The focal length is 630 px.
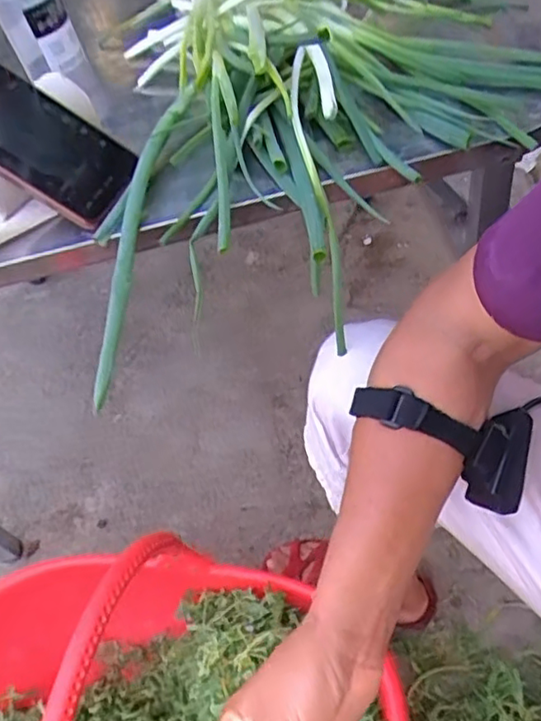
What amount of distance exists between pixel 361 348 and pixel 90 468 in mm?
697

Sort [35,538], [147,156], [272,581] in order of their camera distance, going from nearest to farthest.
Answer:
[147,156] < [272,581] < [35,538]

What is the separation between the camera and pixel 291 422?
103.2 cm

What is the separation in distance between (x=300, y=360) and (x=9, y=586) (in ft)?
1.88

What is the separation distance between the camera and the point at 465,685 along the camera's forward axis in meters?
0.74

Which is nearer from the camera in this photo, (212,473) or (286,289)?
(212,473)

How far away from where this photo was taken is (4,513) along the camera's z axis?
1.02 meters

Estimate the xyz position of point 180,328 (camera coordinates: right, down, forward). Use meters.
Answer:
(-0.170, -0.059, 1.199)

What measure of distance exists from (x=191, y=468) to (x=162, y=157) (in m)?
0.62

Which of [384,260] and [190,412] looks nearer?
[190,412]

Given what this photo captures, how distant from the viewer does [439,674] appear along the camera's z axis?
0.75 meters

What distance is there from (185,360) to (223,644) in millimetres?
586

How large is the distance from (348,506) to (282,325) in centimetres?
79.8

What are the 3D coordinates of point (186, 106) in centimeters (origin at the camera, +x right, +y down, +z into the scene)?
(-6.4, -19.4, 49.0)

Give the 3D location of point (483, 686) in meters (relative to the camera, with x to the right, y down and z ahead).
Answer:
(0.254, 0.390, 0.726)

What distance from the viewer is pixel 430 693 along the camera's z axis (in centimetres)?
73.6

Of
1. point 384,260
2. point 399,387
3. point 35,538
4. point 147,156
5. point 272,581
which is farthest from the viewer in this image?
point 384,260

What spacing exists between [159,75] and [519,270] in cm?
39.2

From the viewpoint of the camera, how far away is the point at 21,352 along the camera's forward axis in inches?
48.54

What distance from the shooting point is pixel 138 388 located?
1.13 metres

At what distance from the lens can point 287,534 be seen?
3.018 ft

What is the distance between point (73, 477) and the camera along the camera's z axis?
1.05 meters

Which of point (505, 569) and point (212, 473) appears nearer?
point (505, 569)
